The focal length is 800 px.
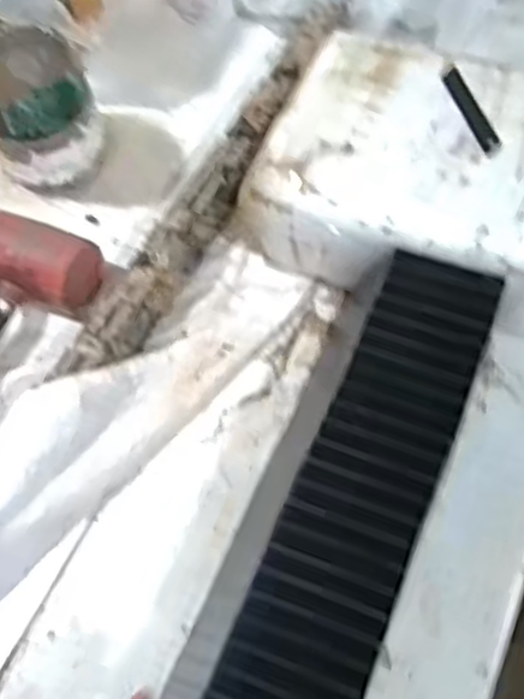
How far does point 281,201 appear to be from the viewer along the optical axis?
62.7 cm

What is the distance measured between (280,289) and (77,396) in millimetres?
199

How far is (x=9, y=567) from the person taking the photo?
603 millimetres

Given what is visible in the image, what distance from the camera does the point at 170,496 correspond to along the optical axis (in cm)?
62.7

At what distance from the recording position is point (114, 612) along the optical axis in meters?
0.590

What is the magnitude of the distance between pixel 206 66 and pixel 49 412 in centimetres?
42.1

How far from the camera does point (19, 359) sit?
0.692 m

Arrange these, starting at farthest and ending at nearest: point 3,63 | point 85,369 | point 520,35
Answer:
point 520,35, point 3,63, point 85,369

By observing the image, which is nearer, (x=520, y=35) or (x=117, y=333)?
(x=117, y=333)

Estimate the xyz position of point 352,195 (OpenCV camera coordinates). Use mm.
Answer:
(70, -118, 605)

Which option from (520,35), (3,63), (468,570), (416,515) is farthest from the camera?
(520,35)

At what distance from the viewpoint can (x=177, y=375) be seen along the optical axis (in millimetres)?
658

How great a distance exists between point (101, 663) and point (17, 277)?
31.2cm

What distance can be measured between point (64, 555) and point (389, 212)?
0.355 meters

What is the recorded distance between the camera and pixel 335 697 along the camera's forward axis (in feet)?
1.518

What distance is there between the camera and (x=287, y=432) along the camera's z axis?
0.634 metres

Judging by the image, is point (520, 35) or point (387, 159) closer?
point (387, 159)

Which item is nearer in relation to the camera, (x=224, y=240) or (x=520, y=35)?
(x=224, y=240)

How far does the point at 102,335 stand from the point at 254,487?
0.172 metres

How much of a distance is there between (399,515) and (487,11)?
0.557 metres

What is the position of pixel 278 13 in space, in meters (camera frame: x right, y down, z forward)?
(0.017, -0.356, 0.837)

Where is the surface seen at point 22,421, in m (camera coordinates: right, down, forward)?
(-0.178, 0.054, 0.607)

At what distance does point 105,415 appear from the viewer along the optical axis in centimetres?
63.1
